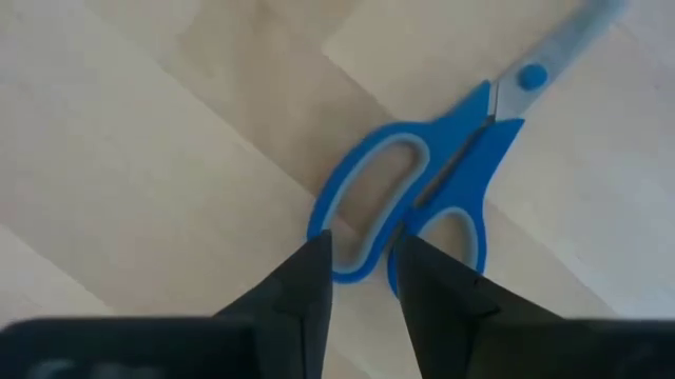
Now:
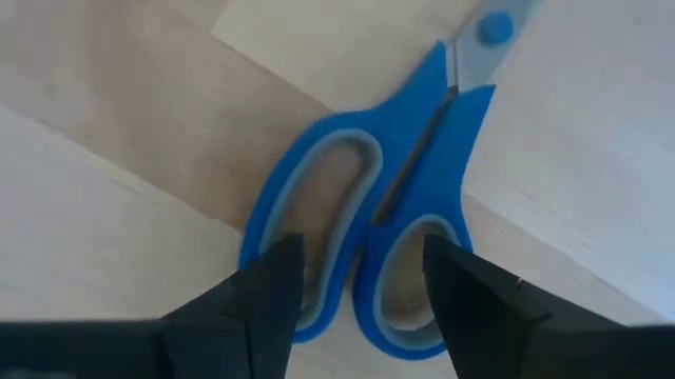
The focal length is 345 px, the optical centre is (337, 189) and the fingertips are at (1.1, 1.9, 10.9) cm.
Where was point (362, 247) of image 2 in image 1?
[403, 221]
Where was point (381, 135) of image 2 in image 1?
[431, 142]
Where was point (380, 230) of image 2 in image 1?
[417, 212]
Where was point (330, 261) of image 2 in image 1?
[374, 231]
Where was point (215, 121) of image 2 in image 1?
[311, 113]
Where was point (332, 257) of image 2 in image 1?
[377, 229]
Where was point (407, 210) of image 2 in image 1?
[440, 200]
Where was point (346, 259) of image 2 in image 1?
[389, 228]
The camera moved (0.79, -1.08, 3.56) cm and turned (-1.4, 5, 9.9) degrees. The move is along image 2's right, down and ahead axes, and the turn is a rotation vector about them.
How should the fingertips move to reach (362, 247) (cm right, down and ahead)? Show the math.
Same point in image 1: (403, 221)
Lens distortion: small
With the camera's turn undone = (403, 221) rotated by (1.4, -5, -9.9) degrees = (376, 203)
Shift in y = 203 - 247 = -44 px
Pixels from centre = 203 - 189 = 14 px
Depth = (focal length * move down - pixels from centre * move ahead) / shift = (345 * (-1.08) - 14 * 3.56) / (-44) = (-372.6 - 49.84) / (-44) = -422.44 / (-44) = 9.6 cm
Right of the camera = (x - centre x) * depth / focal length = (362 - 337) * 9.6 / 345 = 0.7 cm
Down from the camera = (y - centre y) * depth / focal length = (247 - 189) * 9.6 / 345 = 1.6 cm
Offset = (right, down, depth) - fingertips = (0.7, 1.6, 9.6) - (1.1, 1.9, 10.9) = (-0.4, -0.3, -1.3) cm
Between the fingers? yes
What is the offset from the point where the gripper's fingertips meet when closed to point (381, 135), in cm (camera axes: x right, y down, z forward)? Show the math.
Same point in image 1: (431, 142)
Lens distortion: small
With the camera's turn undone = (431, 142) rotated by (1.4, -5, -9.9) degrees = (390, 122)
Shift in y = 122 - 135 = -13 px
Pixels from centre = 122 - 189 = -67 px
Depth = (focal length * move down - pixels from centre * move ahead) / shift = (345 * (-1.08) - (-67) * 3.56) / (-13) = (-372.6 - (-238.52)) / (-13) = -134.08 / (-13) = 10.3 cm
Right of the camera = (x - centre x) * depth / focal length = (381 - 337) * 10.3 / 345 = 1.3 cm
Down from the camera = (y - centre y) * depth / focal length = (135 - 189) * 10.3 / 345 = -1.6 cm
Offset = (right, down, depth) - fingertips = (1.3, -1.6, 10.3) - (1.1, 1.9, 10.9) = (0.2, -3.5, -0.6) cm
Between the fingers? no
